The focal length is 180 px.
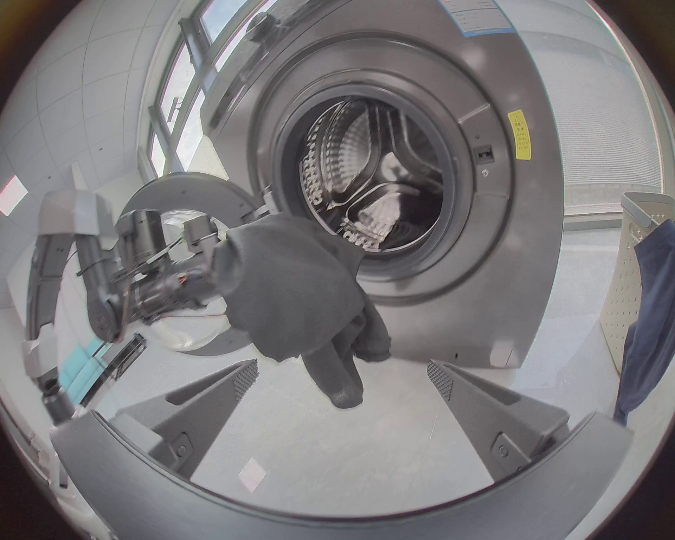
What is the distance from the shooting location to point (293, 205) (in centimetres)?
36.9

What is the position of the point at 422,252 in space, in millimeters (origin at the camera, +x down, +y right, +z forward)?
(-26, 129, 264)

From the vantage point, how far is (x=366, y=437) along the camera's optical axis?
303mm

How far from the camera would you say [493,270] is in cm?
21.0

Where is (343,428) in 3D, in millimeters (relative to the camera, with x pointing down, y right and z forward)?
(362, 12, 336)

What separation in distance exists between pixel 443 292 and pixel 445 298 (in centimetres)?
1.0

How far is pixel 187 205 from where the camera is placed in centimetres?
29.3

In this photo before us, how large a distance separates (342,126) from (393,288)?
0.49 m

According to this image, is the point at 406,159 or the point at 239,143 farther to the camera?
the point at 406,159

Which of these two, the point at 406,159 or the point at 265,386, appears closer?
the point at 406,159

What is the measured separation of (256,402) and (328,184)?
748mm

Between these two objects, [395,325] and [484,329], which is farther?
[395,325]

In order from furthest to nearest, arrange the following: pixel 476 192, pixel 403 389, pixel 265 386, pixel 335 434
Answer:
pixel 265 386 > pixel 403 389 > pixel 335 434 > pixel 476 192

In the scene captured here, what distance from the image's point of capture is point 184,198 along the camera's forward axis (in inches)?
11.26

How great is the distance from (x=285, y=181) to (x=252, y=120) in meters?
0.14

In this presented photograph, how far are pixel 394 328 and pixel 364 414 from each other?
217 millimetres

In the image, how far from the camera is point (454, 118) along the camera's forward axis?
143 millimetres

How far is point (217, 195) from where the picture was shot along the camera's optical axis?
12.21 inches

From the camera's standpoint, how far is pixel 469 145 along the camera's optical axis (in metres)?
0.15

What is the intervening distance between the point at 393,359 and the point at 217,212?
0.56 meters

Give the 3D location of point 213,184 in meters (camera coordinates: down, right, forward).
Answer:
(-0.171, -0.248, 0.302)

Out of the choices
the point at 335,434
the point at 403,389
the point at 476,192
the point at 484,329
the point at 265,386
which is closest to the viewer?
the point at 476,192

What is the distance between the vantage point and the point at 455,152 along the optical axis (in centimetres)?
16.4
